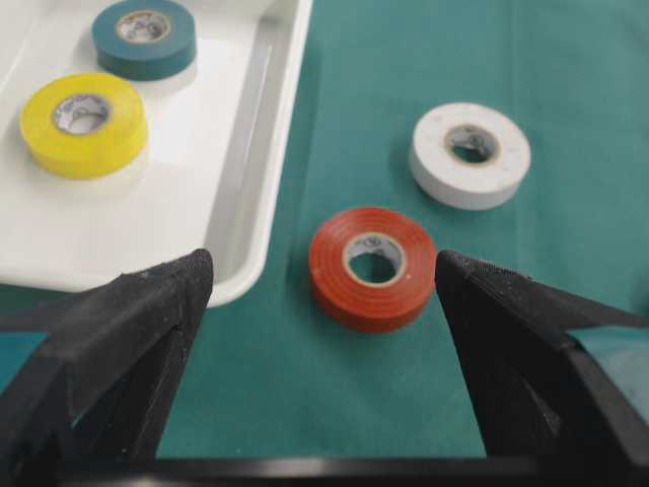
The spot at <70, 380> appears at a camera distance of 90 mm.
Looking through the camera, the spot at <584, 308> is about 114 mm away.
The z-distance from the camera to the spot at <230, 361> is 344 mm.
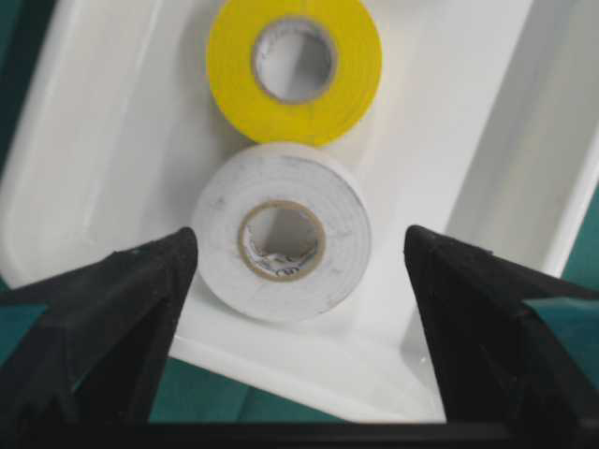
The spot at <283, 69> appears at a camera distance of 263 mm.
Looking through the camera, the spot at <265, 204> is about 241 mm away.
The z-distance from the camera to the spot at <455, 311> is 125 mm.
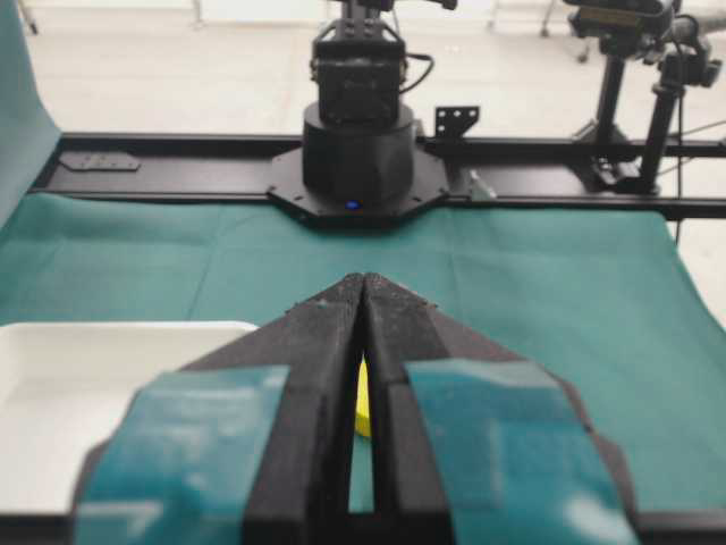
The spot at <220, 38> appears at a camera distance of 3918 mm.
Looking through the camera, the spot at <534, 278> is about 693 mm away.
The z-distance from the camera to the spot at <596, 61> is 3653 mm.
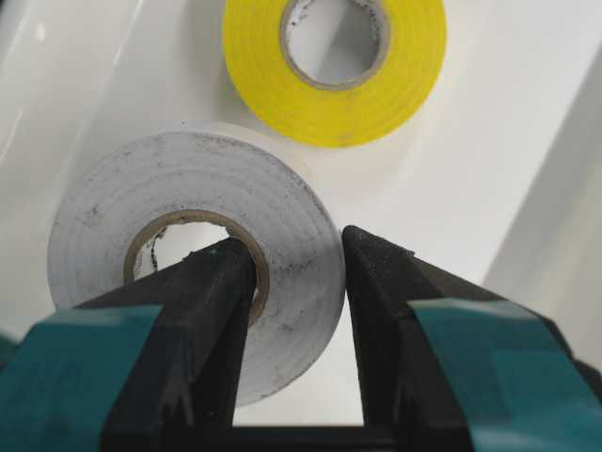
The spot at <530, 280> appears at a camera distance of 224 mm.
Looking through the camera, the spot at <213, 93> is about 219 mm away.
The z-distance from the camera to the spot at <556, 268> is 218 mm.
